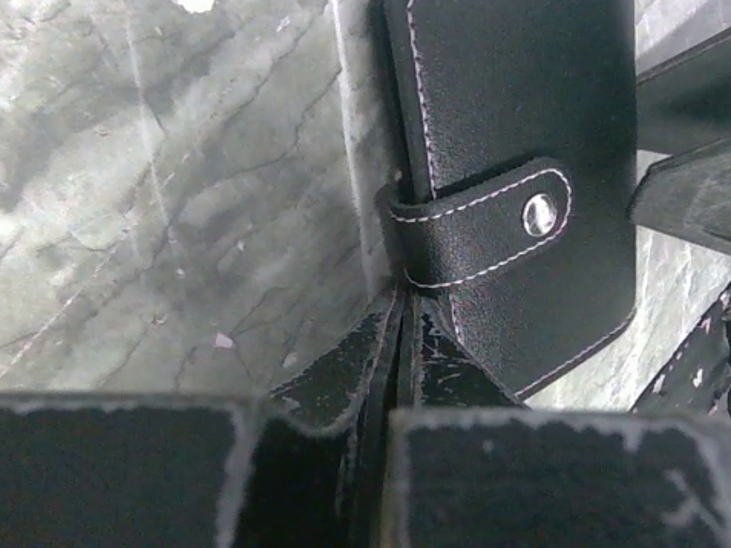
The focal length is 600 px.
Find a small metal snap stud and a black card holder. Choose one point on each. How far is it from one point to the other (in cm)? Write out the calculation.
Small metal snap stud: pixel (541, 215), depth ~ 13.5 cm
Black card holder: pixel (511, 54), depth ~ 12.3 cm
Offset in the image plane ~ 3.4 cm
Depth offset = 13.5 - 12.3 = 1.2 cm
Distance = sqrt(offset in the image plane**2 + depth offset**2) = sqrt(3.4**2 + 1.2**2) = 3.6 cm
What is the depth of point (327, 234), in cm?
13.5
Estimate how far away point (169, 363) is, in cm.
11.9
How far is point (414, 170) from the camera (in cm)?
12.1
